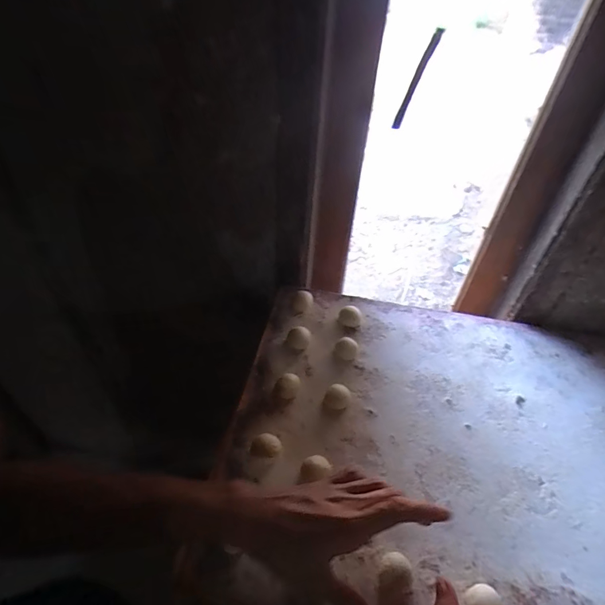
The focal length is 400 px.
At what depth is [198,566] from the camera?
0.38m

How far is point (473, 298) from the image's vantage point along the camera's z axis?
2.454 feet

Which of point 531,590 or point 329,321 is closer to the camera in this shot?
point 531,590

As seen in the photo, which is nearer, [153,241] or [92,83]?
[92,83]

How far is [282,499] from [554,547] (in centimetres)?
29.5

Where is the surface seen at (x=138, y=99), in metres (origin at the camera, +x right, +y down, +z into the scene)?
(-0.210, -0.260, 0.512)

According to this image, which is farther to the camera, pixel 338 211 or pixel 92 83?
pixel 338 211

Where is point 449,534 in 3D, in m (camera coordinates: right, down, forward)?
(0.152, 0.239, 0.411)

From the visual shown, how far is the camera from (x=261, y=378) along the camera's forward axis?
21.04 inches

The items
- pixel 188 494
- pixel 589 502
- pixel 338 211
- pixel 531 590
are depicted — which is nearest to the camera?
pixel 188 494

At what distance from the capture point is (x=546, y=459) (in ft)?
1.55

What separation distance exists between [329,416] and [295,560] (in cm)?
19.2

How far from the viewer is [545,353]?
1.910 feet

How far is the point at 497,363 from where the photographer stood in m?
0.57

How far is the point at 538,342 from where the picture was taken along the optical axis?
597 mm

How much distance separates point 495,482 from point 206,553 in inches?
12.61

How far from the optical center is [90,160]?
664 millimetres

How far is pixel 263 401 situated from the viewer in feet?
1.66

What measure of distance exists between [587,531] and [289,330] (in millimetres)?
415

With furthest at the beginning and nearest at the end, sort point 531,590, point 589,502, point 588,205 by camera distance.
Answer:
point 588,205 → point 589,502 → point 531,590

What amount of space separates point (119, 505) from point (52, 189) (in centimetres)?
63.4

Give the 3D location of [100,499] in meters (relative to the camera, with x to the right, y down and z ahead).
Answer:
(-0.173, 0.168, 0.341)

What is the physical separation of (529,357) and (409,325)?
0.17 meters
